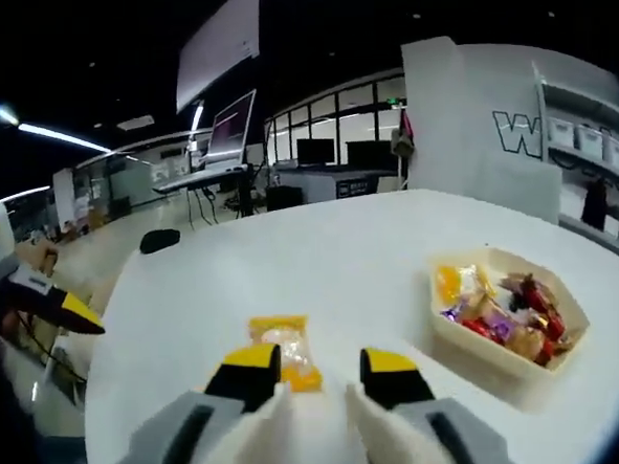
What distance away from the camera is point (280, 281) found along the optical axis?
0.839 feet

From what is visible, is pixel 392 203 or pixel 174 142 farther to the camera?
pixel 174 142

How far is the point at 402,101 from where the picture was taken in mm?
2794

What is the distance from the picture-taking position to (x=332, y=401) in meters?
0.11

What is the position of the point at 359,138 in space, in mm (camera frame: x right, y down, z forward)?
(891, -1701, 3665)

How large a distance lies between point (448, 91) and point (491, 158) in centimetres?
86.9

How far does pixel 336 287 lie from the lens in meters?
0.24

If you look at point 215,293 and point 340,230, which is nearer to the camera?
point 215,293

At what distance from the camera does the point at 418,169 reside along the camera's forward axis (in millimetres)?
2263

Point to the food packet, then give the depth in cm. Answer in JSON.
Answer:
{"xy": [287, 350], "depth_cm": 13.6}

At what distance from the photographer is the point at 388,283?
23.8cm

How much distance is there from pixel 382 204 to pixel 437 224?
20.7 centimetres

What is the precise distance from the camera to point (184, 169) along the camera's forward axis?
563.5 cm

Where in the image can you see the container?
[502,356]

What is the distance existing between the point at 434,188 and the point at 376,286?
2420mm

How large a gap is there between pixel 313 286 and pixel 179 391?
177 mm

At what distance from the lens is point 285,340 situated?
0.473 ft

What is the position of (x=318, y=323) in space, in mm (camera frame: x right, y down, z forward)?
(8, 81, 183)

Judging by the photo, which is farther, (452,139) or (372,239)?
(452,139)
